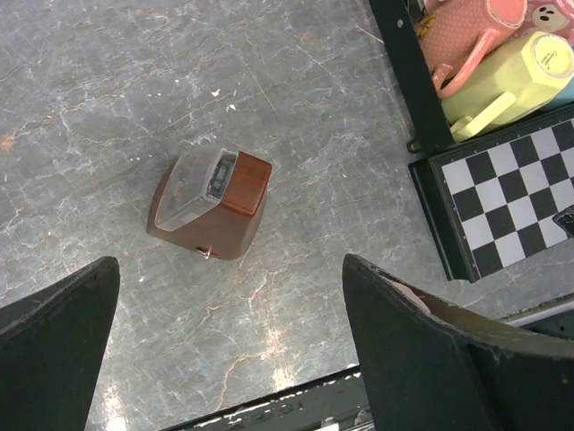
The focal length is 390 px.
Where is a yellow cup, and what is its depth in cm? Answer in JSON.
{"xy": [527, 71], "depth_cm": 37.9}
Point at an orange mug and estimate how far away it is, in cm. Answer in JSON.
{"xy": [466, 27], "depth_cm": 40.0}
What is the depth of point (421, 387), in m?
0.087
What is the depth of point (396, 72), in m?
0.471
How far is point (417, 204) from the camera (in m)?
0.493
